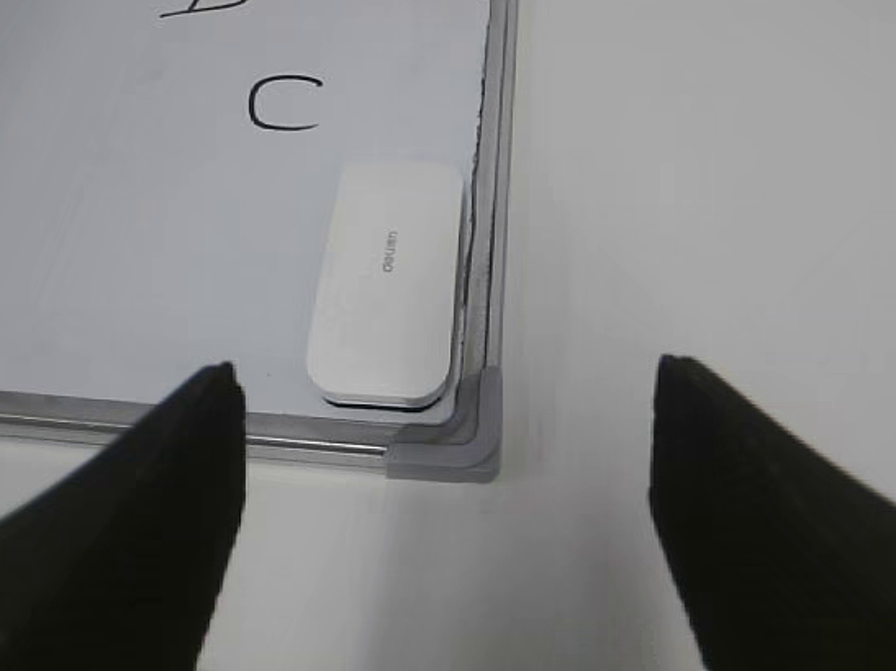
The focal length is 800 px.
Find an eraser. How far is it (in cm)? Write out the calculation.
Location: (387, 283)
Endpoints: (319, 275), (458, 291)
Size in the image = sqrt((458 - 319)^2 + (291 - 275)^2) = 140 px
Physical size ≈ 6.3 cm
Distance from the camera = focal length * physical size / size in the image = 800 * 6.3 / 140 = 36.0 cm
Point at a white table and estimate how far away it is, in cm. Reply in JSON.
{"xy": [713, 180], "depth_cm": 43.6}
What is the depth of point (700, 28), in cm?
51.2
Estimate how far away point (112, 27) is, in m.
0.495
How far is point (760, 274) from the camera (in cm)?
40.0
